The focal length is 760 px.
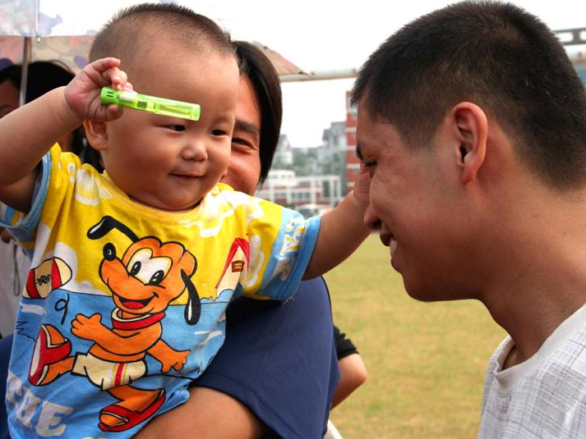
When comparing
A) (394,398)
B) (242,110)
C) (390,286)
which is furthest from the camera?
(390,286)

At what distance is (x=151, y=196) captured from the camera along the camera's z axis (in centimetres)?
178

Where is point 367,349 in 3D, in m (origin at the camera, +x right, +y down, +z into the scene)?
(0.83, 1.45, 8.45)

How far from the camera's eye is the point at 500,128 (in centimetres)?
140

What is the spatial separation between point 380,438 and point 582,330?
4.32 m

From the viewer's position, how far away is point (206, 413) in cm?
169

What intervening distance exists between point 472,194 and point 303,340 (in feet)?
2.06

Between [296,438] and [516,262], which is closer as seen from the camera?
[516,262]

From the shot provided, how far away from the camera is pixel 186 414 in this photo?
1698 millimetres

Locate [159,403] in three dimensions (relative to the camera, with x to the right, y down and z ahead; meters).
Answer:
(-0.30, 0.42, 1.71)

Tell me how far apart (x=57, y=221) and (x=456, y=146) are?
904 mm

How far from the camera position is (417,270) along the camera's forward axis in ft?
5.12

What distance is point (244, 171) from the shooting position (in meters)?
2.28

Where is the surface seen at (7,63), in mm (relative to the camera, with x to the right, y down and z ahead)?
(-1583, -867, 4194)

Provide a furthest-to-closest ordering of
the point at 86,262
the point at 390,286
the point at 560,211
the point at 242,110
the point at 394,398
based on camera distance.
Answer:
the point at 390,286 → the point at 394,398 → the point at 242,110 → the point at 86,262 → the point at 560,211

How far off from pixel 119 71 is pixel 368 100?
52 centimetres

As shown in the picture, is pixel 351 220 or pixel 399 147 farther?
pixel 351 220

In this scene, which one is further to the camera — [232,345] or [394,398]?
[394,398]

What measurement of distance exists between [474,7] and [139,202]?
0.87m

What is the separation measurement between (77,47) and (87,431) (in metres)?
2.73

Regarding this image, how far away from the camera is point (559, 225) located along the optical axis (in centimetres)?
138

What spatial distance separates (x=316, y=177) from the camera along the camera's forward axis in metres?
78.5

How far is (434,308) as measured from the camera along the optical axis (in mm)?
11651
